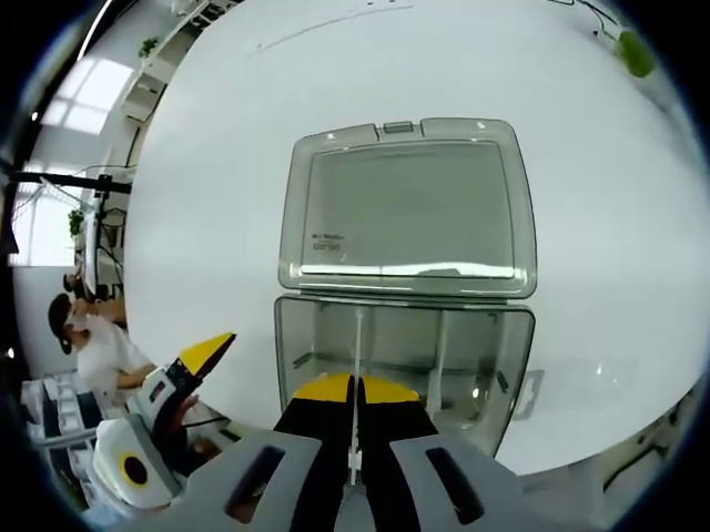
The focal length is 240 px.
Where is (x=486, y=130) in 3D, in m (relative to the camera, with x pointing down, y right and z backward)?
(-0.093, 0.086, -0.117)

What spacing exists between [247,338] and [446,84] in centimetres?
31.4

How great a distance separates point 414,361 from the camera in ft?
0.53

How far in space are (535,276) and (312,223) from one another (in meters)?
0.15

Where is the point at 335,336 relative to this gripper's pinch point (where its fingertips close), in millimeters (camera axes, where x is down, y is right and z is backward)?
(-9, -20, -58)

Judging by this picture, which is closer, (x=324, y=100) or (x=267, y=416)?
(x=324, y=100)

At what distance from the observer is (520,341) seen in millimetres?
104

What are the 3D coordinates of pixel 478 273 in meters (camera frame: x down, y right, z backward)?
(0.001, 0.070, -0.122)

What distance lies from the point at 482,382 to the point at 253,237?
0.24m

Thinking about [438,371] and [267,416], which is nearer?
[438,371]

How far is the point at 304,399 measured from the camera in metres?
0.08

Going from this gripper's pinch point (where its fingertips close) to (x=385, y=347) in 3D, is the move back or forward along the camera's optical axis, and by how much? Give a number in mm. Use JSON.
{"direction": "forward", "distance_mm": 44}

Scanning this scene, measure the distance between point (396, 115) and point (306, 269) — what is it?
5.80 inches

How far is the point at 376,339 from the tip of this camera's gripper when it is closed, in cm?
4.9

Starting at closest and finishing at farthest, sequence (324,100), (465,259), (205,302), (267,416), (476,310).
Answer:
(465,259)
(476,310)
(324,100)
(267,416)
(205,302)

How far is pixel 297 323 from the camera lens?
0.546 ft

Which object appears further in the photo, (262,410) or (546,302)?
(262,410)

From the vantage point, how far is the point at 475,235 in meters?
0.12

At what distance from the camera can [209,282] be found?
0.788 ft

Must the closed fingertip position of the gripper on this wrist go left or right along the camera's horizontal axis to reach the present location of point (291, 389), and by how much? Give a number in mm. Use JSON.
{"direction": "left", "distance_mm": 53}

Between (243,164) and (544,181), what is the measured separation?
290 millimetres

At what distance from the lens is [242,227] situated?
0.720 feet

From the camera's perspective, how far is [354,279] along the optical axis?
0.470 ft

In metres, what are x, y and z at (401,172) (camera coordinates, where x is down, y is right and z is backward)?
(-0.064, 0.029, -0.141)

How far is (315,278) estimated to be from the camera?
0.15 meters

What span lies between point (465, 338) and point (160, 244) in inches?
17.57

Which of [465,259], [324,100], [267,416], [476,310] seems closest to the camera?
[465,259]
